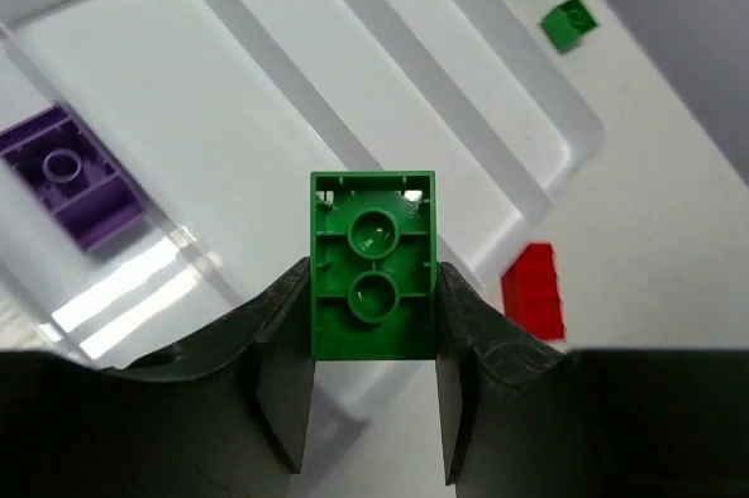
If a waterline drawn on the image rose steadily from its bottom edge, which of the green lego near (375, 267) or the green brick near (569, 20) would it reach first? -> the green lego
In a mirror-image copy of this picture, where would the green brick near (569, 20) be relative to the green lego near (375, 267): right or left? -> left
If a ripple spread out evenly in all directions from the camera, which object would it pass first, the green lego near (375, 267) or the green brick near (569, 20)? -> the green lego
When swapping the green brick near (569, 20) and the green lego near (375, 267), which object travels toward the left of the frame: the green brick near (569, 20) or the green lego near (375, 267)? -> the green brick
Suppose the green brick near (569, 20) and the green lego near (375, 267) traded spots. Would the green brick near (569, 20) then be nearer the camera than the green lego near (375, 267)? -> yes
